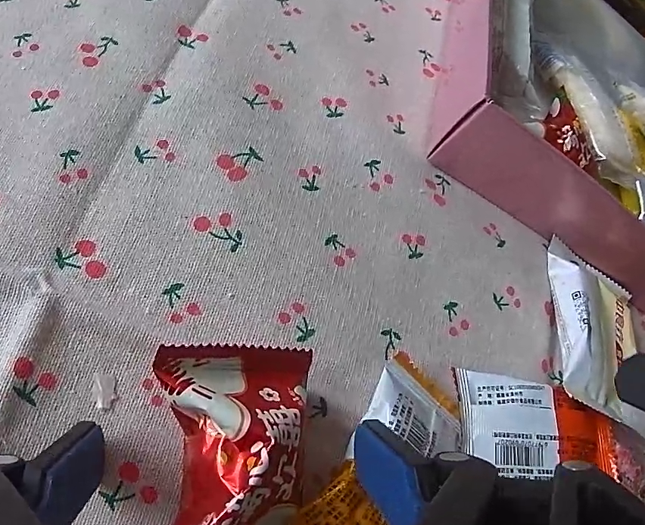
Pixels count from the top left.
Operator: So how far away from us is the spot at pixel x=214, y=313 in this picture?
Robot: 17.7 centimeters.
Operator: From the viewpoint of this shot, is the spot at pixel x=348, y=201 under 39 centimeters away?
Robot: Yes.
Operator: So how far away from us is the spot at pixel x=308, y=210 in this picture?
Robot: 20.7 centimeters.
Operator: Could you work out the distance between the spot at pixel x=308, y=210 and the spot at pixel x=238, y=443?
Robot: 9.6 centimeters.
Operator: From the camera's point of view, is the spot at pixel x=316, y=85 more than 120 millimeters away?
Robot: Yes.
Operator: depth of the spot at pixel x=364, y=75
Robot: 24.8 centimeters.
